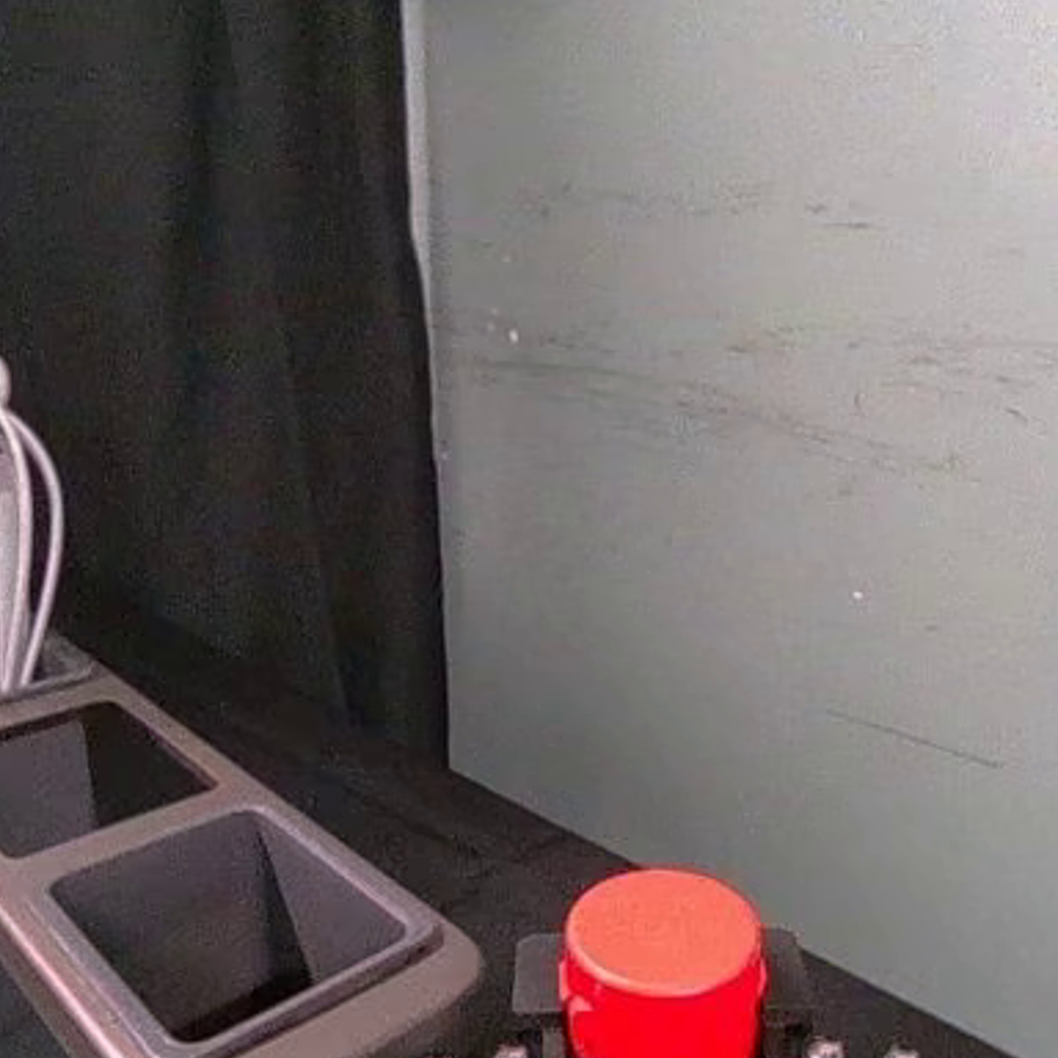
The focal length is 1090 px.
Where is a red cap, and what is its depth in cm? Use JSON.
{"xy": [665, 916], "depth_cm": 14.0}
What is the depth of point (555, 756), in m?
0.96
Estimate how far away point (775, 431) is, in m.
0.73
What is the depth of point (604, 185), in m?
0.78
